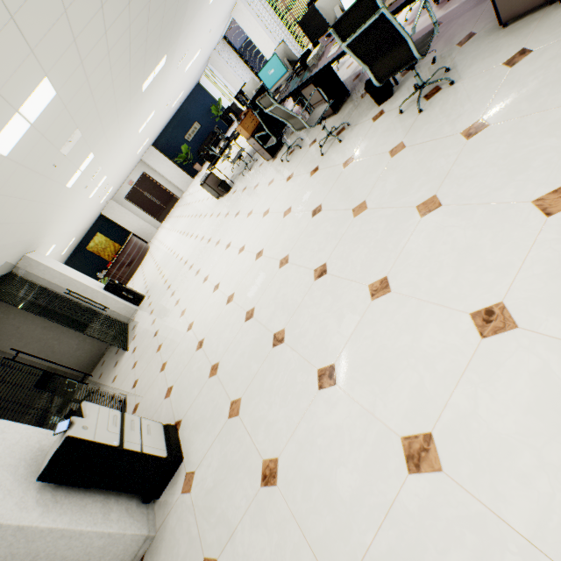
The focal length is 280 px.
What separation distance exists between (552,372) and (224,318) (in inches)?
126

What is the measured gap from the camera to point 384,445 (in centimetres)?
148

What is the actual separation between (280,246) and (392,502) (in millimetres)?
2831

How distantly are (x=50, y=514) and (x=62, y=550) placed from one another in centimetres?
28

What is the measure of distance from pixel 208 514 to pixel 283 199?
12.9ft

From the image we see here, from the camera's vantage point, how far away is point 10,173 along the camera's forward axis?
12.2 feet

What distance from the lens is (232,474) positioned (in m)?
2.16

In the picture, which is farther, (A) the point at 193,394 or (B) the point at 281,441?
(A) the point at 193,394

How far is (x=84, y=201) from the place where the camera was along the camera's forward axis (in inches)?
376

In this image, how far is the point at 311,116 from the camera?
416 cm

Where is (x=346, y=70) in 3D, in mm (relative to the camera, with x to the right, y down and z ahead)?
(1358, -4309, 5758)

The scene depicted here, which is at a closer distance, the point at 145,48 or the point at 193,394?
the point at 193,394

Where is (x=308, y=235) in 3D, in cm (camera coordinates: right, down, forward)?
(32, -53, 329)

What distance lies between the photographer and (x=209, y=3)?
738 centimetres

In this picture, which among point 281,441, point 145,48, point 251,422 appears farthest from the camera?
point 145,48

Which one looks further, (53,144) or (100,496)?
(53,144)

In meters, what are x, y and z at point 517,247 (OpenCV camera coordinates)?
(1.29, -0.18, 1.52)

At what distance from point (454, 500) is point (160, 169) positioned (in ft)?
64.4

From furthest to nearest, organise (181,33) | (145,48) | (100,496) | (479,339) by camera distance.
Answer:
(181,33), (145,48), (100,496), (479,339)

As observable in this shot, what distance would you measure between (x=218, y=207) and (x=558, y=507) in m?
7.94

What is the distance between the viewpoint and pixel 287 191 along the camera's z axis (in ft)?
14.9

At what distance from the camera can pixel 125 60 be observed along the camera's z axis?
4730mm

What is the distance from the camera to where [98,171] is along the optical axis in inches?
333
